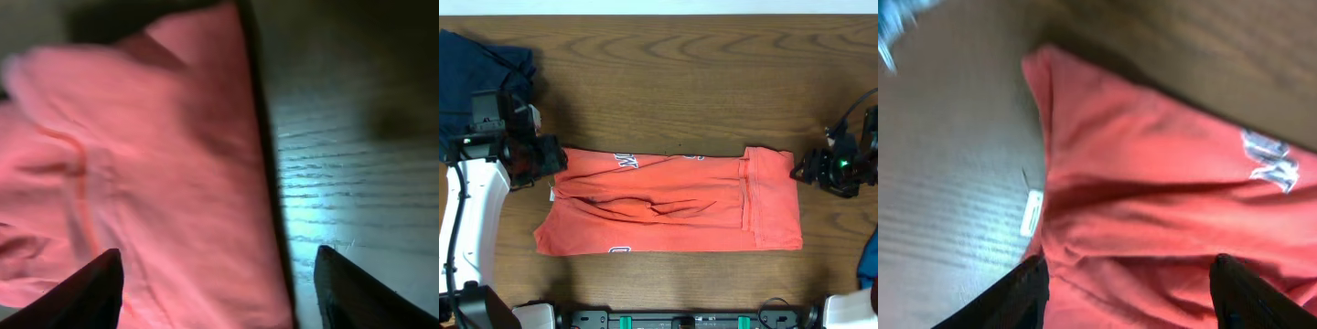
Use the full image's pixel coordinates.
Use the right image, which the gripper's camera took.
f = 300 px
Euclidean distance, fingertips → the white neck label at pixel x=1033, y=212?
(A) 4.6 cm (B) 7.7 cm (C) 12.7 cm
C
